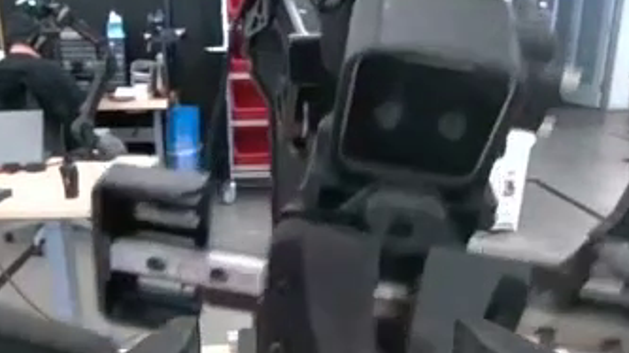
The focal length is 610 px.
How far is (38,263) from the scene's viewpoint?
303.8 centimetres

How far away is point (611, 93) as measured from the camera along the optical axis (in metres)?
5.15

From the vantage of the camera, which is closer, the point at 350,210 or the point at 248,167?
the point at 350,210

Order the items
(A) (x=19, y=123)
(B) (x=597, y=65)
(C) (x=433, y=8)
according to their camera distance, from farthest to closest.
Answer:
(B) (x=597, y=65) → (A) (x=19, y=123) → (C) (x=433, y=8)

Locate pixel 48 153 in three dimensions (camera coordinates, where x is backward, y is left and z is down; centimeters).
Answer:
(-224.5, 99.5, -8.4)

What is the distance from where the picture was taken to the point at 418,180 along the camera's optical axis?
195 mm

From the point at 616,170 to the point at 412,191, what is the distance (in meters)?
4.65

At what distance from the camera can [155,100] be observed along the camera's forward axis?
3.82 meters

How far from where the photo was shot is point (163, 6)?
4.28 metres

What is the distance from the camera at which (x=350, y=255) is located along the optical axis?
0.17 metres

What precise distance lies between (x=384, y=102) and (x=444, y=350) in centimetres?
7.0

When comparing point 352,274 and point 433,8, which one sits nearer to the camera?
point 352,274

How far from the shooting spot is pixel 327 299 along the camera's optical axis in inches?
6.22

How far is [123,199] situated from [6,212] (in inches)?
65.34

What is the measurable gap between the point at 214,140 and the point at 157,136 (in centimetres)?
42.9

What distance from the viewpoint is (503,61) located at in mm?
170

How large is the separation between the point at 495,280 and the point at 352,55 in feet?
0.24

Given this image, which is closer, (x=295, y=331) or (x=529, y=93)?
(x=295, y=331)

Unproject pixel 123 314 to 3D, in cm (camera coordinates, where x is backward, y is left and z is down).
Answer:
(-20.4, 6.6, 4.7)

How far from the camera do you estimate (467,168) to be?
19.1cm

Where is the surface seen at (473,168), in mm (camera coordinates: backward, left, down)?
(-191, -48, -2)

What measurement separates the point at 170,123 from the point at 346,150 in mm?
3743

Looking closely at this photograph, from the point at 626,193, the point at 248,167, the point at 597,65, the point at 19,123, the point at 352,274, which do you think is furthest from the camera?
the point at 597,65
